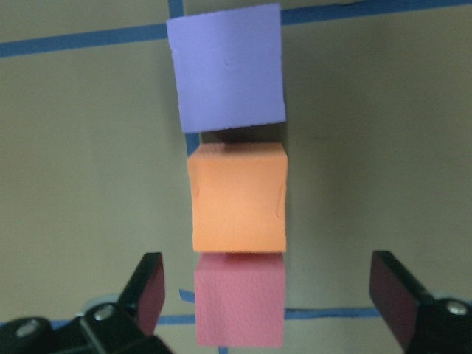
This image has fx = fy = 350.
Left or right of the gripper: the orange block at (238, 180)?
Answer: The orange block at (238, 180)? left.
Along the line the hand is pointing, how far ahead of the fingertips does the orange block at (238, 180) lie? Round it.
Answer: Roughly 2in.
